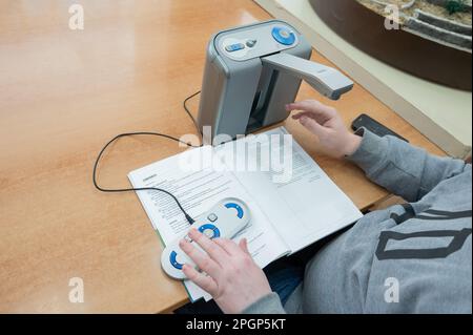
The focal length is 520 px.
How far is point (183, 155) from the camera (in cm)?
93.5
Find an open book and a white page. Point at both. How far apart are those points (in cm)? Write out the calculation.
Open book: at (254, 182), depth ≈ 91.8 cm
White page: at (198, 203), depth ≈ 87.3 cm
Difference in the image plane ≈ 10.2 cm
Depth difference = 91.8 − 87.3 = 4.5 cm
Total distance = √(difference in the image plane² + depth difference²) = √(10.2² + 4.5²) = 11.1 cm
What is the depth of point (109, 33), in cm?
112.6
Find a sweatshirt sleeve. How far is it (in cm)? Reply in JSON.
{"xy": [403, 166], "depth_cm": 91.9}
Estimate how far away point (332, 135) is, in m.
0.950
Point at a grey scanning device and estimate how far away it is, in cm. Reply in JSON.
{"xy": [258, 79], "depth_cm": 89.8}
